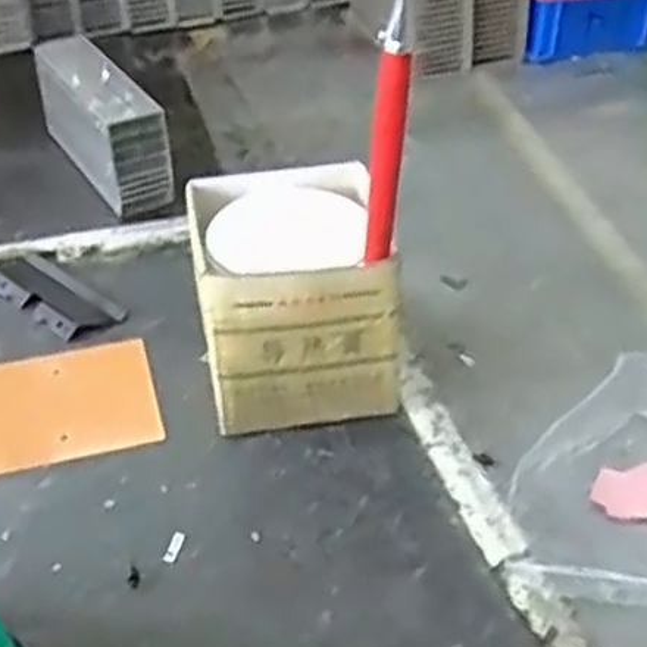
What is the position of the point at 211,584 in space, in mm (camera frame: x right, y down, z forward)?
(-55, 128, 493)

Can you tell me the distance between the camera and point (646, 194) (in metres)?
0.832

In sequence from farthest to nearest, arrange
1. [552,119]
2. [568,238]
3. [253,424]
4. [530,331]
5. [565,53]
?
[565,53]
[552,119]
[568,238]
[530,331]
[253,424]

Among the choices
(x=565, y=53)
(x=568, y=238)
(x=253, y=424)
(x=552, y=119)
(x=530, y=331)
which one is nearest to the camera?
(x=253, y=424)

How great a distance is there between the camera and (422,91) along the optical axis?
0.960 m

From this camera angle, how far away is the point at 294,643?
46.3 cm

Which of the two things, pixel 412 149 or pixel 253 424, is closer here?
pixel 253 424

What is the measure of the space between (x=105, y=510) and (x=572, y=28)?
70.5cm

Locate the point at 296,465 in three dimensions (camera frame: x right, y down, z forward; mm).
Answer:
(-15, 78, 554)

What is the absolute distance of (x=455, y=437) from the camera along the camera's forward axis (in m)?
0.573

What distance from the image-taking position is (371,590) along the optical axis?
484 mm

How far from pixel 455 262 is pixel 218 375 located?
0.738 feet

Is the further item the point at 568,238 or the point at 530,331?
the point at 568,238

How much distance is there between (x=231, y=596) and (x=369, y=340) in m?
0.154

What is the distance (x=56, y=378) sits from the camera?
61.2 cm

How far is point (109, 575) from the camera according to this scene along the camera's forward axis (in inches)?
19.45

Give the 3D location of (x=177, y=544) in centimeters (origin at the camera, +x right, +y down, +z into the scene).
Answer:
(-7.4, 11.2, 51.0)

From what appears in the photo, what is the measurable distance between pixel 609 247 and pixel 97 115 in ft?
1.279

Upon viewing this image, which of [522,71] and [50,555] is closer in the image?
[50,555]

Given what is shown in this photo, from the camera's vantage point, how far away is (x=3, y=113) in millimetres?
1028

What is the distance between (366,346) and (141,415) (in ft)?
0.454

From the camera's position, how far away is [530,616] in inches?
18.36

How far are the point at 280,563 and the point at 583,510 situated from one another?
0.521ft
